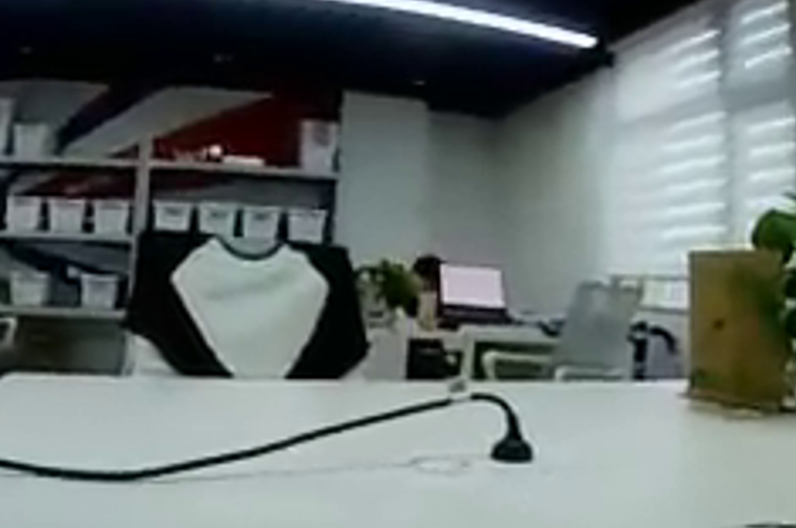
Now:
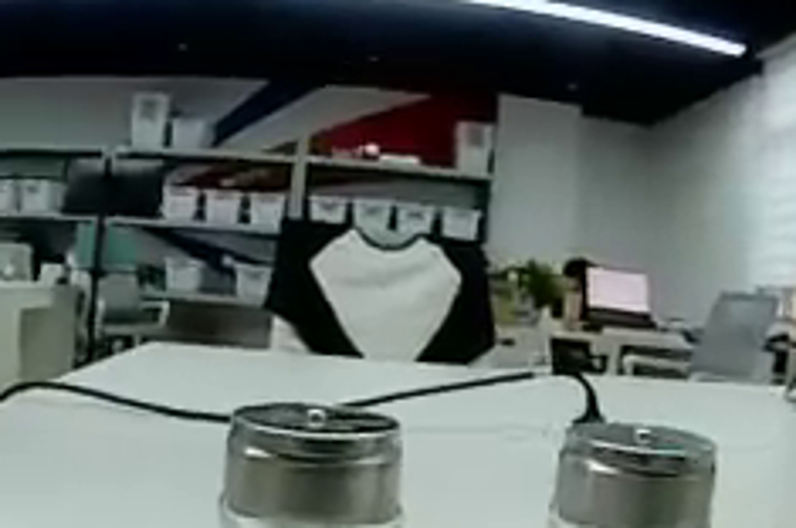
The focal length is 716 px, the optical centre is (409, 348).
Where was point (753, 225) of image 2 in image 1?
[604, 215]
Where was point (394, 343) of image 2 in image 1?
[263, 359]
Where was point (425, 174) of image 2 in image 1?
[270, 175]
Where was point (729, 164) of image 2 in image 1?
[579, 155]
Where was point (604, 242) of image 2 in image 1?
[453, 237]
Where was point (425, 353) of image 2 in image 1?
[295, 369]
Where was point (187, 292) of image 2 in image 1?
[35, 307]
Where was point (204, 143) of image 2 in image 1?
[47, 150]
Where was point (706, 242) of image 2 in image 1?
[555, 233]
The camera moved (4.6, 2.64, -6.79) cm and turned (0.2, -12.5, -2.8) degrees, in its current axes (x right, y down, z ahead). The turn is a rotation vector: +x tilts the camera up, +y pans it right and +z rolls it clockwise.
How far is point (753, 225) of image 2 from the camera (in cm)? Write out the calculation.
Match in image 1: (604, 215)
Lens distortion: too large to triangulate
Estimated depth ≈ 405.5 cm
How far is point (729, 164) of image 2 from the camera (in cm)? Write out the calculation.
Match in image 1: (579, 155)
Lens distortion: too large to triangulate
Estimated depth ≈ 434.2 cm
